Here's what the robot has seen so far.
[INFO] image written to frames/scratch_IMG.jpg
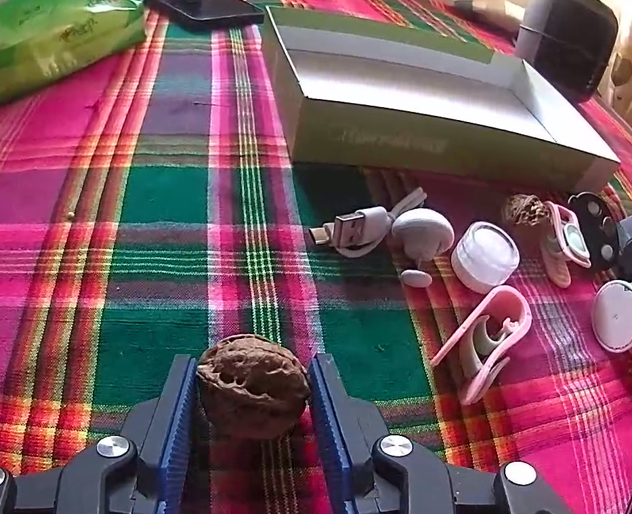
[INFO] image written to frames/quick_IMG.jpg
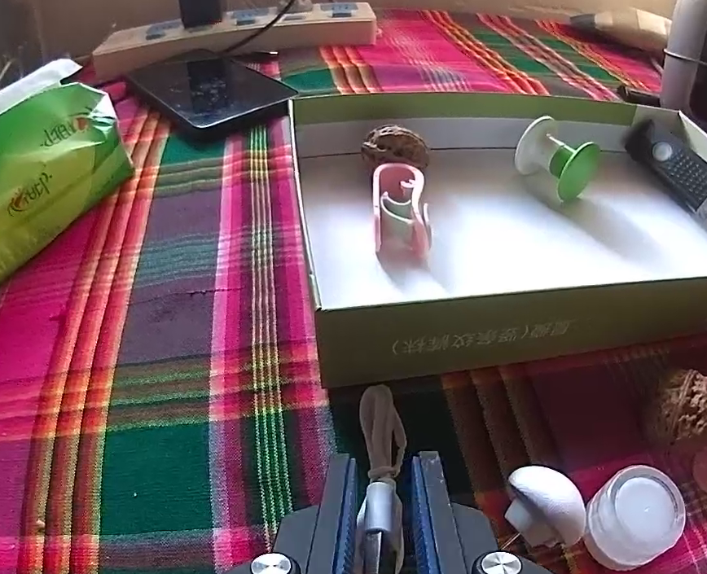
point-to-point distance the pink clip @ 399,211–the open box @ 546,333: 8.2 centimeters
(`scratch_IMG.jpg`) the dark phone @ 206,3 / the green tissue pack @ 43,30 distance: 16.9 centimeters
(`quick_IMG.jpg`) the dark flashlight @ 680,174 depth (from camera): 23.3 centimeters
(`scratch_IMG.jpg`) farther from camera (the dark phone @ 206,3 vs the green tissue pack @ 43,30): the dark phone
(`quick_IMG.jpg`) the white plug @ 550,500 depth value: 10.9 centimeters
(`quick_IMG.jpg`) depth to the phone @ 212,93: 30.8 centimeters
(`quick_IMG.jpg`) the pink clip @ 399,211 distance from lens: 20.4 centimeters
